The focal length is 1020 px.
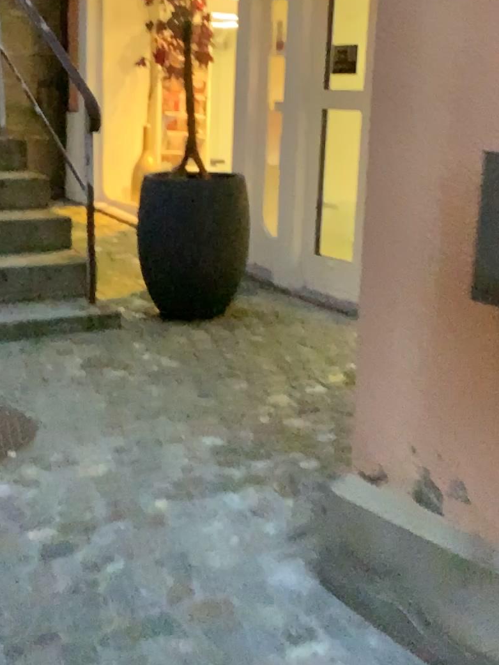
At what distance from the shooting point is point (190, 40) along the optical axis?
15.3ft

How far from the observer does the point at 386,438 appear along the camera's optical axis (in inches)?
89.6

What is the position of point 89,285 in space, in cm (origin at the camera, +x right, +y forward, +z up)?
(-76, 487, 23)

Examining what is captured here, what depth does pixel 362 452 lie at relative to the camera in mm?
2324

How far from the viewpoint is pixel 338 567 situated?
249 centimetres

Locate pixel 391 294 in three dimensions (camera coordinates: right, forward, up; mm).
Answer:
(308, 2219, 83)

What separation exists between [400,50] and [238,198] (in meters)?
2.68

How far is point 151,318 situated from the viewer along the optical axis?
477 centimetres

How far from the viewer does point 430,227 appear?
214cm

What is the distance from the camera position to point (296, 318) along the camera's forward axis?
16.2ft

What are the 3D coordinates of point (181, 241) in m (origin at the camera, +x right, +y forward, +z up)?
(-0.31, 4.60, 0.41)

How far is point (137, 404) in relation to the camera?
12.1ft

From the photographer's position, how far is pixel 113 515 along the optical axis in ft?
9.27
